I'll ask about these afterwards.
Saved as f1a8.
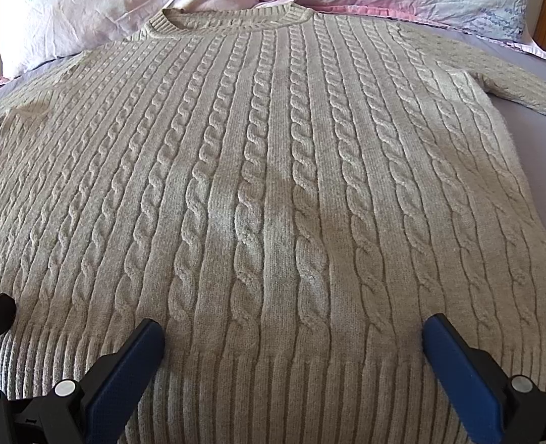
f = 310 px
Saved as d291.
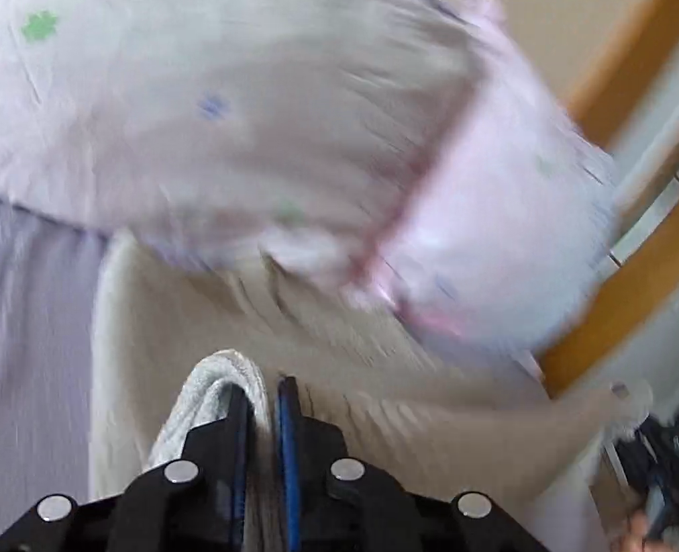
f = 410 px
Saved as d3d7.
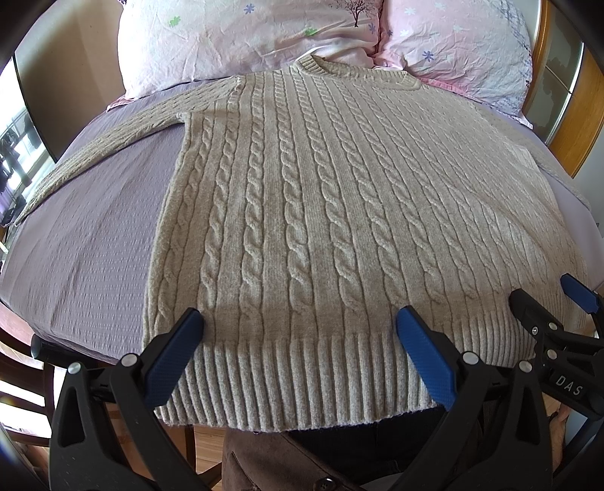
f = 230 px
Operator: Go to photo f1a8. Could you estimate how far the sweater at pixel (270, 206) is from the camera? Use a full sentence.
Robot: The sweater at pixel (270, 206) sits 5.8 inches from the camera.
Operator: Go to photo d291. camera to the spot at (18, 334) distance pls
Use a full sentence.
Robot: The image puts the spot at (18, 334) at a depth of 7.2 inches.
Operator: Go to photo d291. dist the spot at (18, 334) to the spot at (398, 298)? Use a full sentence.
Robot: The spot at (18, 334) and the spot at (398, 298) sit about 15.8 inches from each other.
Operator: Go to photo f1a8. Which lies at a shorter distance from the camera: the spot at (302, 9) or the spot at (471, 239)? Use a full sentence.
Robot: Between the spot at (471, 239) and the spot at (302, 9), the nearer to the camera turns out to be the spot at (471, 239).
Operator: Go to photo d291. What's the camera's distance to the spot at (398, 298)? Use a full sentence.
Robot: Seen from the camera, the spot at (398, 298) lies at a depth of 19.5 inches.
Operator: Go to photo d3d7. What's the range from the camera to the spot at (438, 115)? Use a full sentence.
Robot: The camera sees the spot at (438, 115) at a depth of 9.2 inches.
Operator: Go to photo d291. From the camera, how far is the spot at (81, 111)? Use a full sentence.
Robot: The z-distance from the camera to the spot at (81, 111) is 9.0 inches.
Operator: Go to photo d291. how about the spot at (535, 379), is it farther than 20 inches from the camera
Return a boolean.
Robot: True
